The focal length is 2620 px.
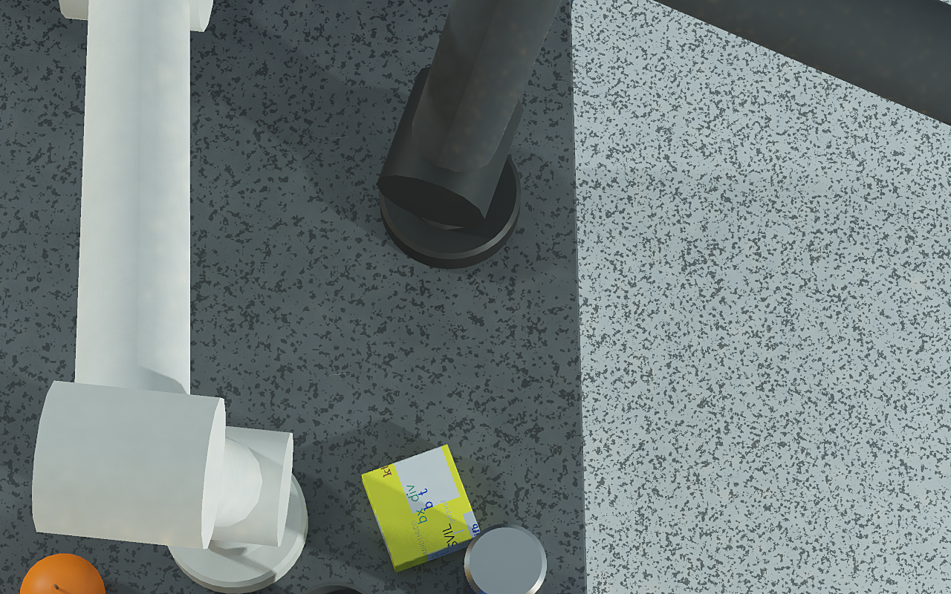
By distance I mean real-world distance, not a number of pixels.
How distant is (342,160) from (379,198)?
0.158 feet

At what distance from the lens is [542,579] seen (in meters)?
2.082

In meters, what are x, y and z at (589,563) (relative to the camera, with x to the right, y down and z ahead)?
(0.125, 0.293, 2.874)

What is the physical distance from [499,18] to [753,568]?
1.216 m

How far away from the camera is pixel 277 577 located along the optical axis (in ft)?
7.174

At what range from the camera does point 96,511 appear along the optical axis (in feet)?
5.002

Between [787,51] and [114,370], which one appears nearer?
[114,370]

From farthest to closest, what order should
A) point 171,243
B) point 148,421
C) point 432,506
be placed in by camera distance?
point 432,506 → point 171,243 → point 148,421

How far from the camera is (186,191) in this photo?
5.580 ft

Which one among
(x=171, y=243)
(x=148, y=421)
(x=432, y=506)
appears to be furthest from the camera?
(x=432, y=506)

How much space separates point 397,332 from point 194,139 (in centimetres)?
25.5

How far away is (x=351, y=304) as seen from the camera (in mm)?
2275

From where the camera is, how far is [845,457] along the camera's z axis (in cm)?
291.3

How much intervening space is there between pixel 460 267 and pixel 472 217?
129mm

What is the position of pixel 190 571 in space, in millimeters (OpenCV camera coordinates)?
(-236, 227, 2168)

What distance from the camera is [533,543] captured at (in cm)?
208.8

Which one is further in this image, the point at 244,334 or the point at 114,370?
the point at 244,334

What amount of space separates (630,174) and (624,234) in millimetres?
74

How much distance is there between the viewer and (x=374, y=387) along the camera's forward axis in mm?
2252

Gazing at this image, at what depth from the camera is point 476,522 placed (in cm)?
219.0

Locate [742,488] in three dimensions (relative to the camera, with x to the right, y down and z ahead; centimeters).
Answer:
(29.6, 21.3, 290.1)

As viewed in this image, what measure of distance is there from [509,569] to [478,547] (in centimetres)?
3.0

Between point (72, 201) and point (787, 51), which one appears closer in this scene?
point (787, 51)
